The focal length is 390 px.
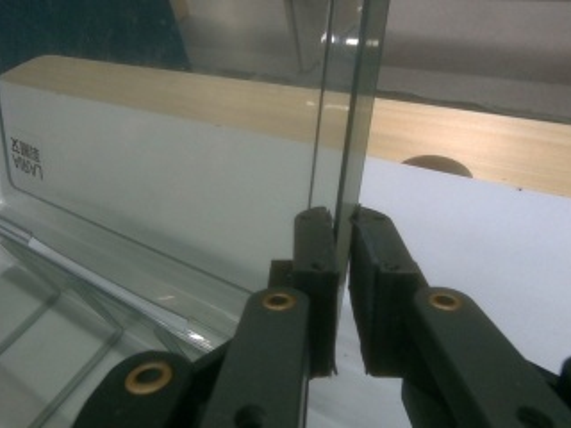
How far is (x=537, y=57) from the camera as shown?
1426 millimetres

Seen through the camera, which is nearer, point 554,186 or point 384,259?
point 384,259

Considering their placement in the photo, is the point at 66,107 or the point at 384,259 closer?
the point at 384,259

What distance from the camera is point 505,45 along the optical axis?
5.010 ft

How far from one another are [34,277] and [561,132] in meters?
0.329

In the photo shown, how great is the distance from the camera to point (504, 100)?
1.284 m

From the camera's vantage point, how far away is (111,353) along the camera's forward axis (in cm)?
17.0

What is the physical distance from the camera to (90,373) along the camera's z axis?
0.166m

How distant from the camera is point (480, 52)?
152.6 cm

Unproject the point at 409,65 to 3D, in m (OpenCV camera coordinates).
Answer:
(0.505, -0.606, 1.550)

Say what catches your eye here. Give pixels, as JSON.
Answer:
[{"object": "lid", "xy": [147, 161]}]

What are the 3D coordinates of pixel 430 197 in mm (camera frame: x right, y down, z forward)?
(77, -9, 202)

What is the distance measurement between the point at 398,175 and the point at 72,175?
0.164 metres

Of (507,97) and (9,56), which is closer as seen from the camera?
(9,56)

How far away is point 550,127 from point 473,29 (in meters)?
1.734

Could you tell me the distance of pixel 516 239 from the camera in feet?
0.571

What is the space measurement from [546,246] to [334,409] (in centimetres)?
11.8

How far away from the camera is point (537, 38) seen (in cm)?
152.7
